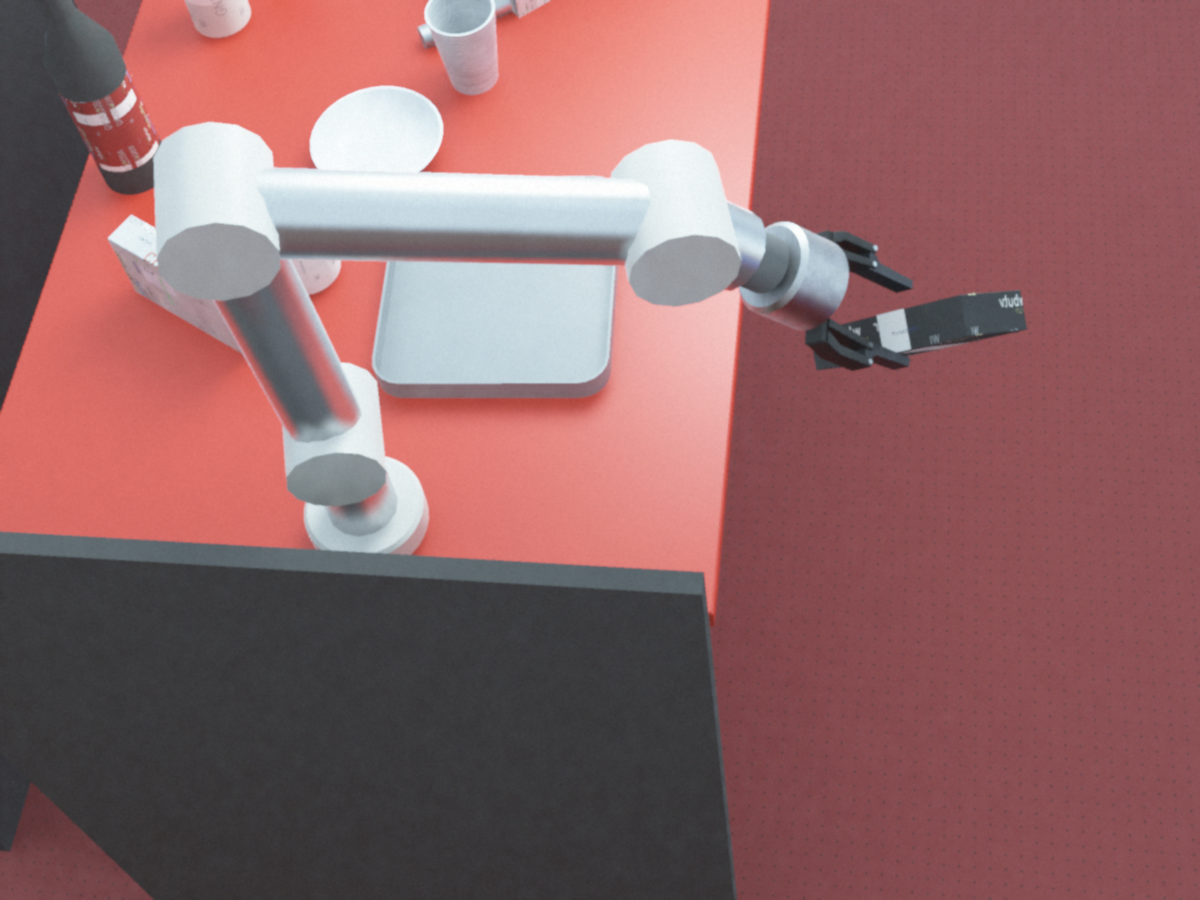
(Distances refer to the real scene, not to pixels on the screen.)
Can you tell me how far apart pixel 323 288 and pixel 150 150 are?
26.7 centimetres

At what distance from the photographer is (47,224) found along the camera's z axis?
255.5cm

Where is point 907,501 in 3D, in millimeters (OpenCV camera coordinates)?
(474, 79, 2690)

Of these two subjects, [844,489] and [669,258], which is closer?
[669,258]

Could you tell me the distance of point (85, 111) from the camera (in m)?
1.839

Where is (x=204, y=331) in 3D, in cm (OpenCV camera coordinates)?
(-41.8, -12.5, 184.2)

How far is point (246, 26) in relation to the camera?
2076mm

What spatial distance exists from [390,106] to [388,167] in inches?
3.17

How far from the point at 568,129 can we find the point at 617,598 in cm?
73.8

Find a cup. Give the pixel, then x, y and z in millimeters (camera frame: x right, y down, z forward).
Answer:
(466, 42), at (-145, -444, 1900)

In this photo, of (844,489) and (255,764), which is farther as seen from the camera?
(844,489)

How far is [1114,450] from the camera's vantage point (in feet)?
8.862

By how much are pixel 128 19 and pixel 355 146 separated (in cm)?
167.6

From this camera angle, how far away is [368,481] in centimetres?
154.8

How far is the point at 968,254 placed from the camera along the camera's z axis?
292.3 cm

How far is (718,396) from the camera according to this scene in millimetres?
1738

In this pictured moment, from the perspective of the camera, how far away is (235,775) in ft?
6.069

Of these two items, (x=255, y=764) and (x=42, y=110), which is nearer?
(x=255, y=764)
